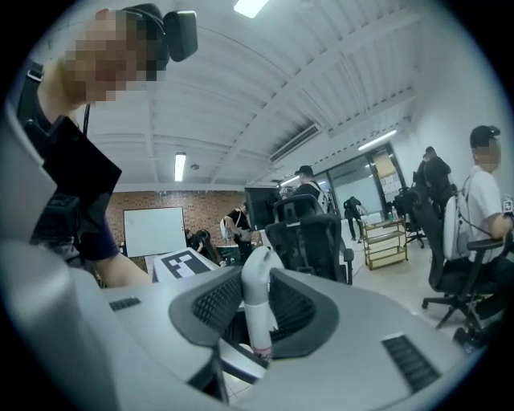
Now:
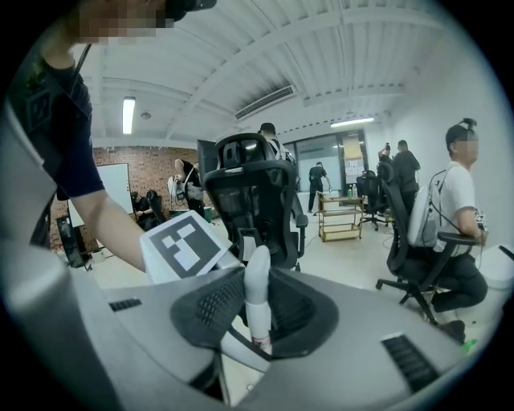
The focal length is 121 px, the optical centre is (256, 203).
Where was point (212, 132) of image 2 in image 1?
[251, 174]
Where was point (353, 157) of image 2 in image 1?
[387, 173]
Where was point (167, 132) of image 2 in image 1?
[212, 178]
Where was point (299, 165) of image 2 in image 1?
[336, 193]
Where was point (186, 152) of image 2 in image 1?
[229, 194]
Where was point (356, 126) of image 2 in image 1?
[382, 142]
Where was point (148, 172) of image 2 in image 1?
[197, 212]
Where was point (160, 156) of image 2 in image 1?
[207, 199]
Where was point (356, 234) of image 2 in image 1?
[403, 257]
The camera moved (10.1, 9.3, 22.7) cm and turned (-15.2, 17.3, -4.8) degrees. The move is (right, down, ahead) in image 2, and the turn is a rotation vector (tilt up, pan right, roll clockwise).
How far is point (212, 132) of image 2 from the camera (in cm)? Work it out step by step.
Match in image 1: (251, 174)
Lens distortion: too large to triangulate
Estimated depth: about 336.9 cm
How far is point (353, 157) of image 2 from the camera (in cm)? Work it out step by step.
Match in image 1: (387, 173)
Lens distortion: too large to triangulate
Estimated depth: about 338.7 cm
